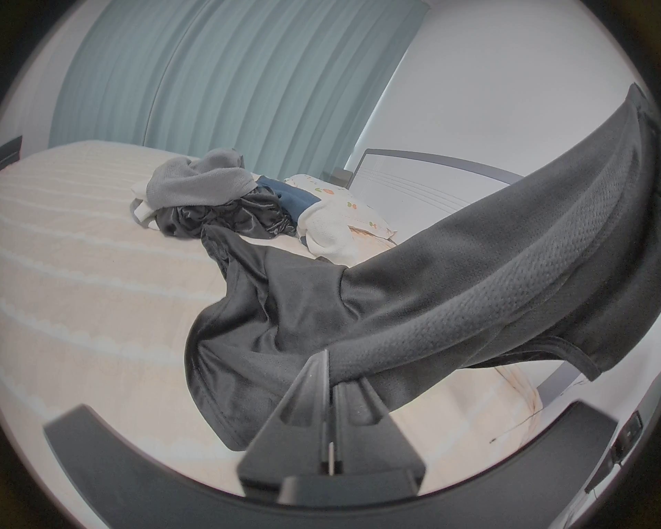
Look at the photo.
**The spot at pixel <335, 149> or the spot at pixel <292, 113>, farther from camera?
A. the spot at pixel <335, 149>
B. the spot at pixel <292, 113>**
A

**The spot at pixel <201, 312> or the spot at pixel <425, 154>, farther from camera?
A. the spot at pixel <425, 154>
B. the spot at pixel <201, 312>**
A

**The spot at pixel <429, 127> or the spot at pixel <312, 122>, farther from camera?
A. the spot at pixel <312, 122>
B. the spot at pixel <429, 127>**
A

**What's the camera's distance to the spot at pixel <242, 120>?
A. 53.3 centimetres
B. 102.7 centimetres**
B

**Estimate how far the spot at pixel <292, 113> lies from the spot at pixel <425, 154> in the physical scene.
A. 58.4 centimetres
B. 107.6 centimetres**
B

